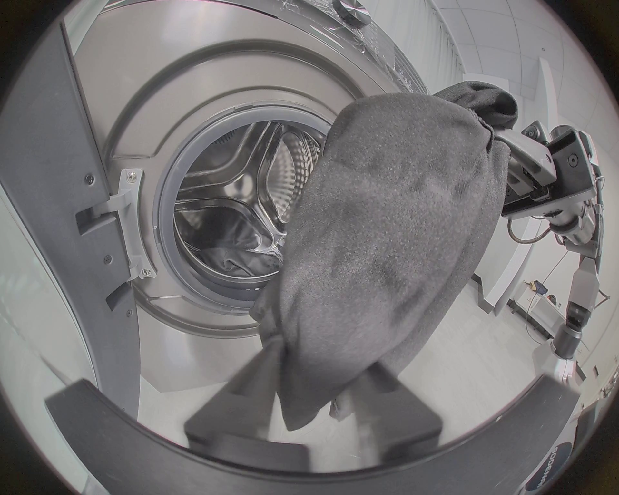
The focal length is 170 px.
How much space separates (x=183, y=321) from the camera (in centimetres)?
22.0

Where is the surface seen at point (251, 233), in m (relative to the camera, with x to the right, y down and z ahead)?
(-0.196, -0.045, 0.561)

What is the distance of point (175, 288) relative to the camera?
192 mm

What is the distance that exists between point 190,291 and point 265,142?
426 millimetres

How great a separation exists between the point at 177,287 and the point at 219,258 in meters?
0.200

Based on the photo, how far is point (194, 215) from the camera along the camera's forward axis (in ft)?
1.376

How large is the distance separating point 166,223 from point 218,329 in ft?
0.690

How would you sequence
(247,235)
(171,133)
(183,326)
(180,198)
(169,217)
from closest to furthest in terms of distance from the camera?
(171,133), (169,217), (183,326), (180,198), (247,235)

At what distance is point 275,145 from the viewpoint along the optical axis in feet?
1.477

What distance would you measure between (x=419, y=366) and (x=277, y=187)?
926 mm

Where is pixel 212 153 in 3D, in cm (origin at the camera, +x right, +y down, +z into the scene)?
(-24.6, -24.1, 35.8)

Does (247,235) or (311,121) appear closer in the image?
(311,121)

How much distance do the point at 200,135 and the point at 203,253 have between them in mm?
329

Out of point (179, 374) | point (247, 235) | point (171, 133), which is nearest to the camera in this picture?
point (171, 133)

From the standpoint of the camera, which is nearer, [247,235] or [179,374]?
[179,374]

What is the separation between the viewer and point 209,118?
12.3 cm

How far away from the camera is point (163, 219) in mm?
144

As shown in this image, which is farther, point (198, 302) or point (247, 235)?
point (247, 235)

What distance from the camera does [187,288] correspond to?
0.200m

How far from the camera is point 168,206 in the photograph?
0.142 m

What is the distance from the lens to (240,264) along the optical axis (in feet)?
1.294

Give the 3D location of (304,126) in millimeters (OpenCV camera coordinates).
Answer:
(-5, -148, 178)
